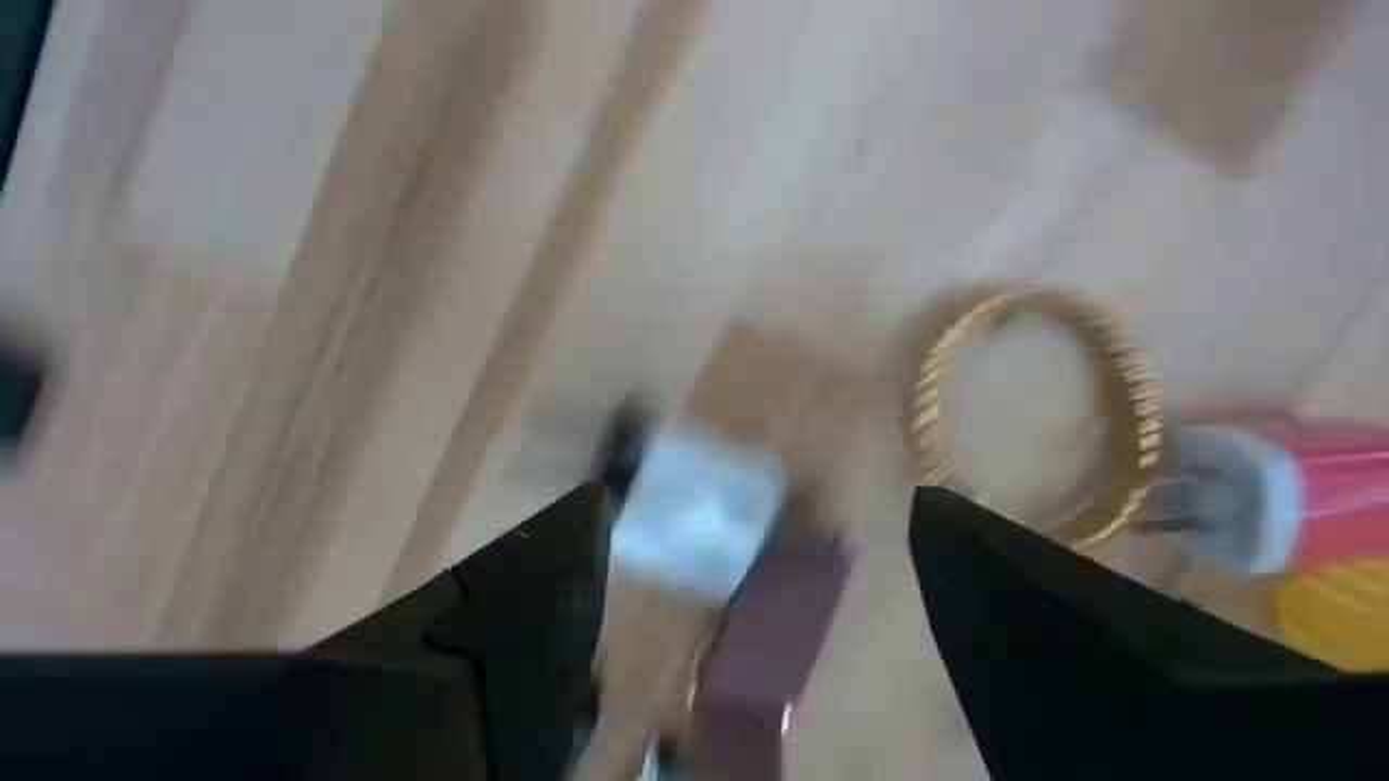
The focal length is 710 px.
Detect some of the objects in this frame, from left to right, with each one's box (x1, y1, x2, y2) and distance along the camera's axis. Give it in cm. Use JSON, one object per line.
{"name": "dark brown block", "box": [692, 518, 849, 781], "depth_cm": 16.1}
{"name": "gold ring bracelet", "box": [907, 289, 1161, 549], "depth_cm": 16.3}
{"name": "pink and yellow object", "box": [1176, 417, 1389, 670], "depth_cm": 14.1}

